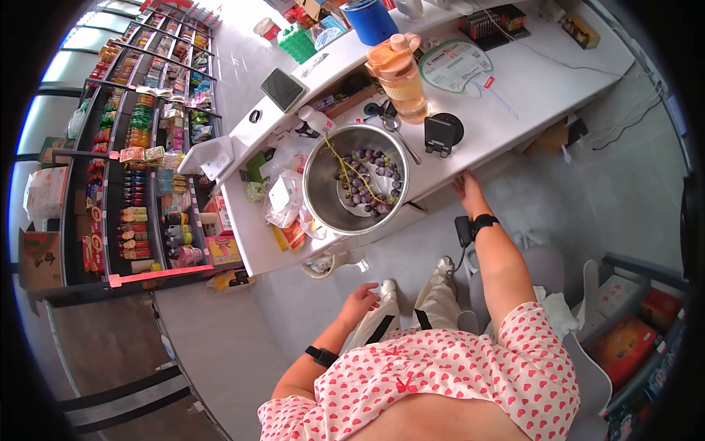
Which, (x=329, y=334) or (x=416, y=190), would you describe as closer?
(x=329, y=334)

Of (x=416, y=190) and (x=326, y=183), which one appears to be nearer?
(x=416, y=190)

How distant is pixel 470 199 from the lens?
0.502 m

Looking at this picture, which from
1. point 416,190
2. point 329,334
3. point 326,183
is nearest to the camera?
point 329,334

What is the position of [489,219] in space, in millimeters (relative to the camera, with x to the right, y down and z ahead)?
(293, -22, 433)

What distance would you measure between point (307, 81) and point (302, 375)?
0.623 m

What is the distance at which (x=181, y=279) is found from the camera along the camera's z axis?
124.8 centimetres

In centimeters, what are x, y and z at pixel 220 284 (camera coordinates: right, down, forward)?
(-98.5, 39.7, 139.2)

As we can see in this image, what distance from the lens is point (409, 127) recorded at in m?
0.519

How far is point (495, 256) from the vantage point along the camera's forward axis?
36.8cm

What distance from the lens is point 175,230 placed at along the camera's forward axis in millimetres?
1172

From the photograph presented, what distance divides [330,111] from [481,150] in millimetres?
400

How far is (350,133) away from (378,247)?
0.865 metres

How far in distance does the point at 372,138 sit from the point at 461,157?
0.779 feet

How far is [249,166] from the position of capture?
674 millimetres

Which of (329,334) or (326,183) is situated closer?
(329,334)

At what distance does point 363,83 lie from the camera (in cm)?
52.5

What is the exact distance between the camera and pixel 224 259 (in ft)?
4.773

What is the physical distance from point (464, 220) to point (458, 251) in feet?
2.531

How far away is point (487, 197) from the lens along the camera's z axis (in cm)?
111.7

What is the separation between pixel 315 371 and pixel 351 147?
54.0cm

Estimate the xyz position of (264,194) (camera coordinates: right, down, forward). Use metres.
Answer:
(-0.280, -0.108, 0.645)

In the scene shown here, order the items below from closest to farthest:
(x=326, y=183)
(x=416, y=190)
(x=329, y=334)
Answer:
1. (x=329, y=334)
2. (x=416, y=190)
3. (x=326, y=183)
